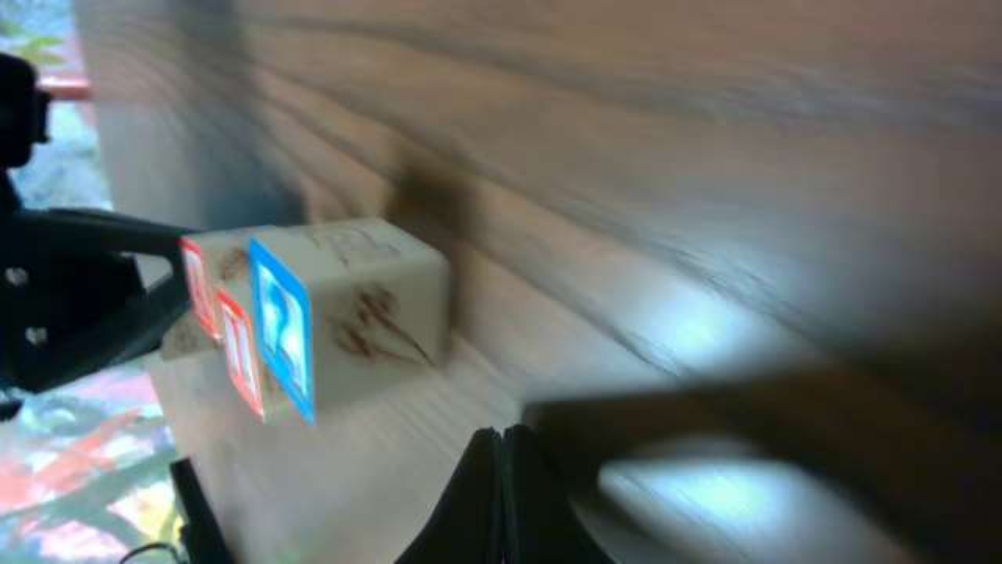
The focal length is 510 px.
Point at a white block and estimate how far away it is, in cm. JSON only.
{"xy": [349, 279], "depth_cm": 9.0}
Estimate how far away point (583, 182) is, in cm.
7.2
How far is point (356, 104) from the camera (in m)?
0.118
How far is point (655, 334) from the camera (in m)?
0.067
